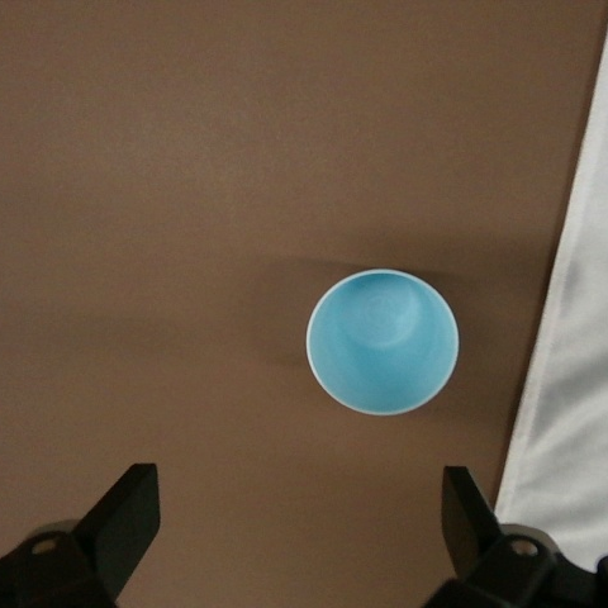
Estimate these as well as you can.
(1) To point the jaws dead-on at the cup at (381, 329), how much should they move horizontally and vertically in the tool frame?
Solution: 1.8 inches right / 1.3 inches up
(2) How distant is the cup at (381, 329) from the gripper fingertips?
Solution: 7.1 inches
